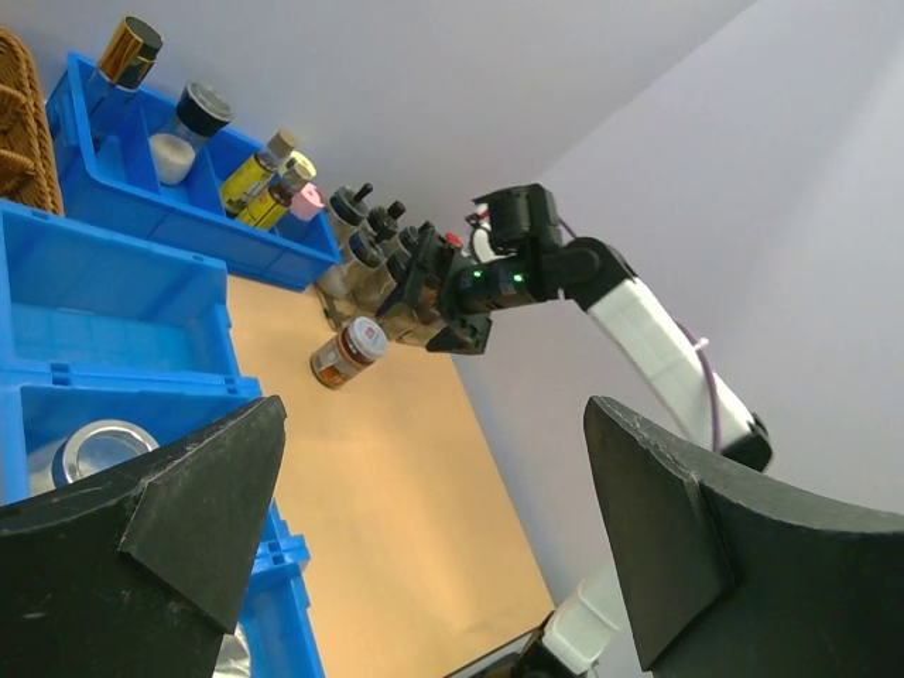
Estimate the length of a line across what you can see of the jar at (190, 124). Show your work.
True size ≈ 12.4 cm
Opposite edges: (156, 168), (217, 91)
Size in the image = √((217 - 156)² + (168 - 91)²) = 98 px
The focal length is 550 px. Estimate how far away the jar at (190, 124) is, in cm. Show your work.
Distance = focal length · true size / size in the image = 550 · 12.4 / 98 = 69.6 cm
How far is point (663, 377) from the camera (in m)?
0.52
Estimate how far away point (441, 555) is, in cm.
75.6
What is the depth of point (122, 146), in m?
0.70
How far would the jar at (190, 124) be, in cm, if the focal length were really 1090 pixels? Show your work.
Distance = focal length · true size / size in the image = 1090 · 12.4 / 98 = 137.9 cm
